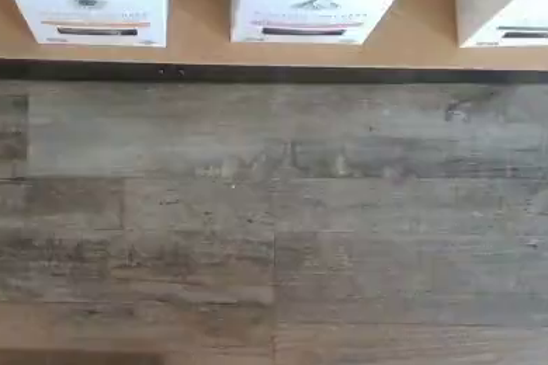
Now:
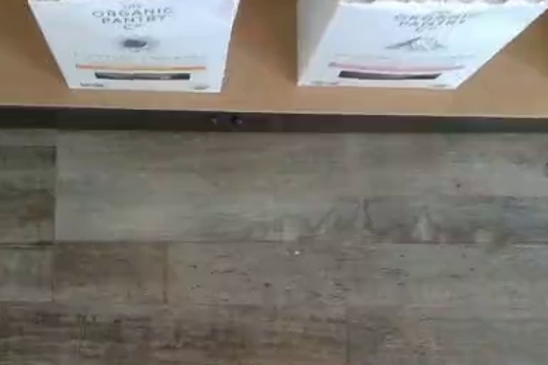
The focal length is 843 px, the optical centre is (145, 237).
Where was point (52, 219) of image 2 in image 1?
[25, 158]
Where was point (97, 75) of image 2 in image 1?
[59, 30]
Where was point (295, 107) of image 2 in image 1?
[228, 60]
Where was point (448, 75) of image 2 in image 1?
[352, 31]
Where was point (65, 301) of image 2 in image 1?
[36, 227]
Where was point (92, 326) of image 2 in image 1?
[58, 249]
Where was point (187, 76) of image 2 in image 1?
[135, 32]
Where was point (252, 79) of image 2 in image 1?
[192, 35]
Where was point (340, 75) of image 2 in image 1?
[263, 31]
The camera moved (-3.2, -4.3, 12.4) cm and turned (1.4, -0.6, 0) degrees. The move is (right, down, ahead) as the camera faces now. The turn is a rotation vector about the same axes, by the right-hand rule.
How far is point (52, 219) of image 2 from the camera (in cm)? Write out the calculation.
Match in image 1: (25, 158)
Lens distortion: small
With the camera's turn undone = (25, 158) rotated by (-1.4, 0.6, 0) degrees = (34, 179)
Disparity in y = 179 - 219 = -40 px
Pixels from centre = 179 - 237 = -58 px
Depth = (focal length × move down - pixels from centre × move ahead) / disparity = (843 × (-4.3) - (-58) × 12.4) / (-40) = (-3624.9 - (-719.2)) / (-40) = -2905.7 / (-40) = 72.6 cm
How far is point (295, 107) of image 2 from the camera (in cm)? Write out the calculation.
Match in image 1: (228, 60)
Lens distortion: small
With the camera's turn undone = (228, 60) rotated by (-1.4, 0.6, 0) degrees = (237, 81)
Disparity in x = 237 - 295 = -58 px
Pixels from centre = 237 - 145 = 92 px
Depth = (focal length × move right - pixels from centre × move ahead) / disparity = (843 × (-3.2) - 92 × 12.4) / (-58) = (-2697.6 - 1140.8) / (-58) = -3838.4 / (-58) = 66.2 cm
